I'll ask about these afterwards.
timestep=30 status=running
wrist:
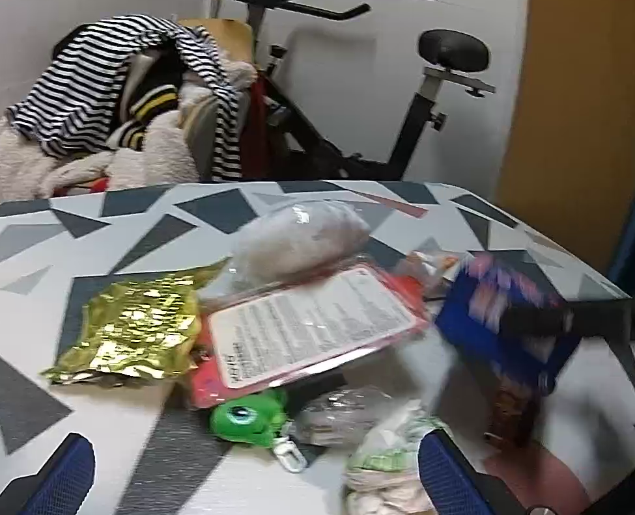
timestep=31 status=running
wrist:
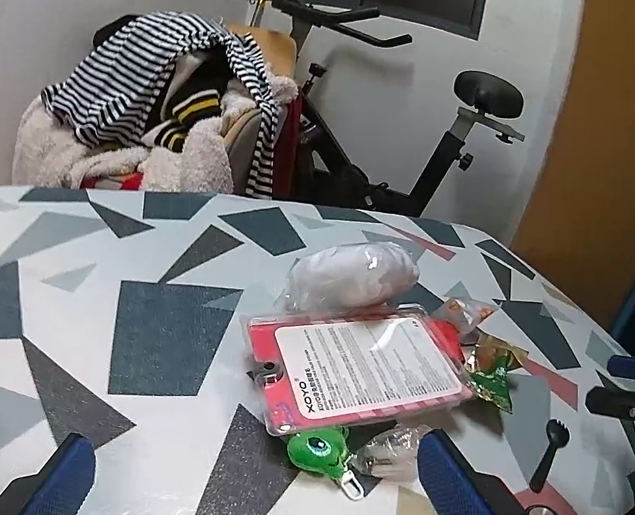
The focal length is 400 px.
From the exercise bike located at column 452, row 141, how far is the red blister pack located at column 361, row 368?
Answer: About 95.8 cm
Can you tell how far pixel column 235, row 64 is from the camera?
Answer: About 78.7 cm
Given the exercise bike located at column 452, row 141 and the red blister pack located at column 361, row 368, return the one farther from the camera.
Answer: The exercise bike
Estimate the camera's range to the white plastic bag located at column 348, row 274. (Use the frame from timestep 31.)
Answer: About 31.7 cm
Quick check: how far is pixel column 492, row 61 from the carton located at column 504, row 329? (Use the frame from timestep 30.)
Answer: About 124.5 cm
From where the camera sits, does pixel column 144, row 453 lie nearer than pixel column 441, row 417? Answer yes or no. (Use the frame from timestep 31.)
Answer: Yes
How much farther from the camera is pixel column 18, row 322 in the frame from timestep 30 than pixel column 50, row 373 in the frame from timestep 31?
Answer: 4.0 cm
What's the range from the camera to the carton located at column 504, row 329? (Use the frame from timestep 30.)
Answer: About 18.7 cm
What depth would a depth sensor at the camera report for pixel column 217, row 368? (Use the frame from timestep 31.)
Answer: About 28.3 cm
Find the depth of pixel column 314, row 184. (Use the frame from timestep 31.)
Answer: About 129.2 cm
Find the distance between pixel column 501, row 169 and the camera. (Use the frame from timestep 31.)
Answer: About 125.0 cm
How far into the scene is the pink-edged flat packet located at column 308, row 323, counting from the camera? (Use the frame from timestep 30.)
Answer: About 27.0 cm
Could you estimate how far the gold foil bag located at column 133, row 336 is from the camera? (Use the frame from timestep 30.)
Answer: About 23.3 cm
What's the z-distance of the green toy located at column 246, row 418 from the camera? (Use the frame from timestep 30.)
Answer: About 20.3 cm
